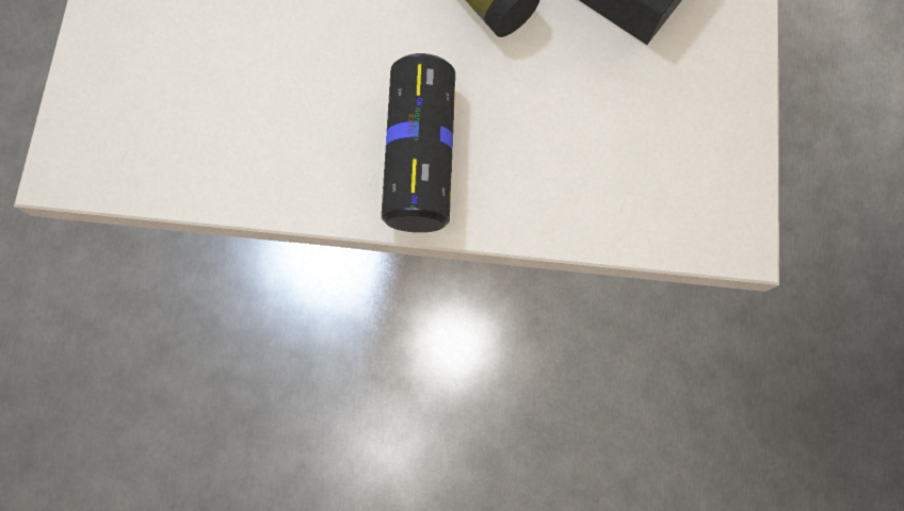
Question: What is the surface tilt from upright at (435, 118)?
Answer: 61°

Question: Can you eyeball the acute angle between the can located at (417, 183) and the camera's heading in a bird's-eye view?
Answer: 1°

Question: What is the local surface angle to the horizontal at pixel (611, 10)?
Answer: 90°

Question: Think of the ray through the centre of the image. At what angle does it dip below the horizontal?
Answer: 76°

